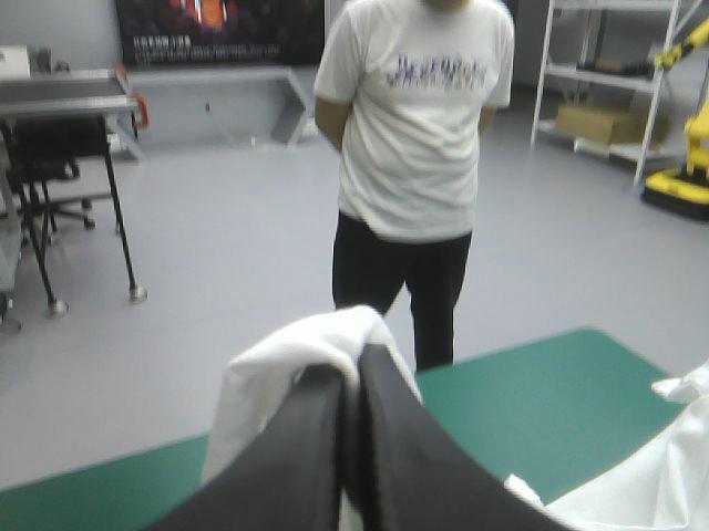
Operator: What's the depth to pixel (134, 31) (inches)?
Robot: ~178.5 inches
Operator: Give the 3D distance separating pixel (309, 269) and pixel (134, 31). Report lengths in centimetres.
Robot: ~298.3 centimetres
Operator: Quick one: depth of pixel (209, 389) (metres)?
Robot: ~1.965 metres
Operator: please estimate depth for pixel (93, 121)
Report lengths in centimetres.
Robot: ~255.2 centimetres
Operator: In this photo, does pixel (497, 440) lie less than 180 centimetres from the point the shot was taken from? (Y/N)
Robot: Y
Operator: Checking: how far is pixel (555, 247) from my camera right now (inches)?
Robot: ~116.9 inches
